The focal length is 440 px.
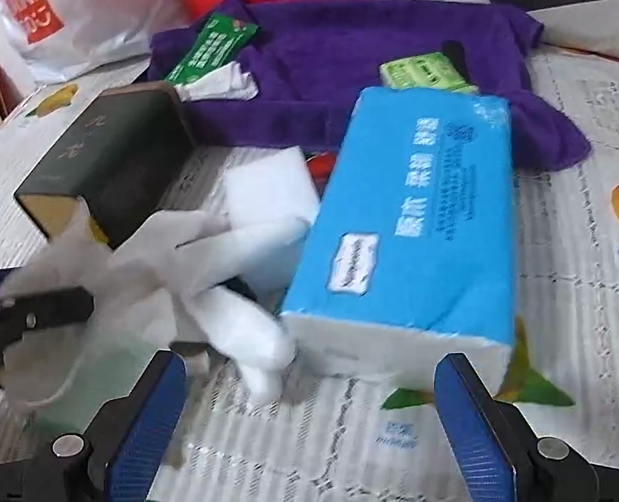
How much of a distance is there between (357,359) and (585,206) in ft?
0.573

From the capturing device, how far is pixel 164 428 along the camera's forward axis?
9.7cm

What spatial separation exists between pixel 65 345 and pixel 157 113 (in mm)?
170

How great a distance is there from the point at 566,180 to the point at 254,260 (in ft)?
0.664

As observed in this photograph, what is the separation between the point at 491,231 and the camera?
165 millimetres

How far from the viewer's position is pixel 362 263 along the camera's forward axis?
6.58 inches

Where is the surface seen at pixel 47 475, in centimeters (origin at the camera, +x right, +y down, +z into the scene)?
(-4.9, 4.2, 6.3)

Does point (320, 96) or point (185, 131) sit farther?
point (320, 96)

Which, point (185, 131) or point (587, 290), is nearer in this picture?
point (587, 290)

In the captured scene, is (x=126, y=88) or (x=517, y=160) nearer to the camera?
(x=517, y=160)

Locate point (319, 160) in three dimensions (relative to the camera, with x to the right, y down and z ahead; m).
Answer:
(0.007, -0.062, 0.299)

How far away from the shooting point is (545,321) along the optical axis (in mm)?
195

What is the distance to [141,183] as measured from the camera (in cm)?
27.9

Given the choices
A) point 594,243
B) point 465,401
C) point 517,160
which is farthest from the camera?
point 517,160

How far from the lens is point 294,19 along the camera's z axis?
0.428 m

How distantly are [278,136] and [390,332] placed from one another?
0.195 meters

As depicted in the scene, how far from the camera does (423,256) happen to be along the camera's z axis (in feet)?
0.533

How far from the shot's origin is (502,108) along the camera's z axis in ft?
0.706

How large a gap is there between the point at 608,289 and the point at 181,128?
30.3cm

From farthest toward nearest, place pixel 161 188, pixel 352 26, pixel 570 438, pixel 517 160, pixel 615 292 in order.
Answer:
pixel 352 26
pixel 161 188
pixel 517 160
pixel 615 292
pixel 570 438

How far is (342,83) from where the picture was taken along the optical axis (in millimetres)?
352

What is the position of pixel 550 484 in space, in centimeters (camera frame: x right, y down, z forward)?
(4.4, 4.3, 6.4)

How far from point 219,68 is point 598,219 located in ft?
1.081
